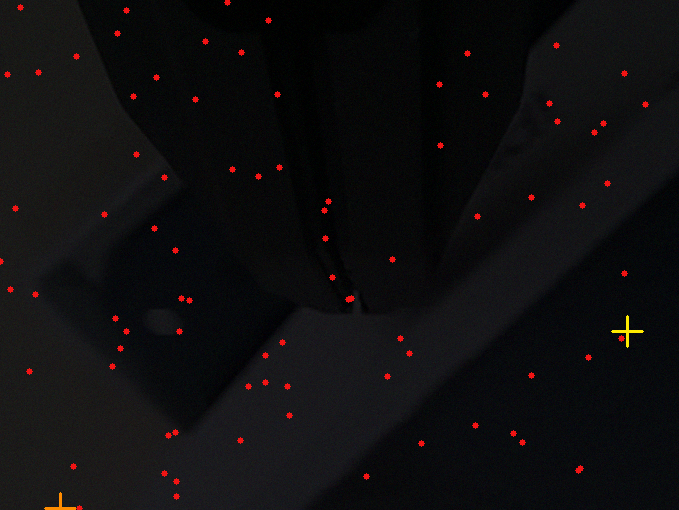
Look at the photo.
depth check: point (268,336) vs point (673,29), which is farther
point (268,336)

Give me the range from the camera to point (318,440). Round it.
11 cm

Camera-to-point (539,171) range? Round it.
9 cm

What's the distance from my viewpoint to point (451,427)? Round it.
11 cm

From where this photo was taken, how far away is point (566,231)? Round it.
9 cm

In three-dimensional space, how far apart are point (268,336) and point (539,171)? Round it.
7 cm

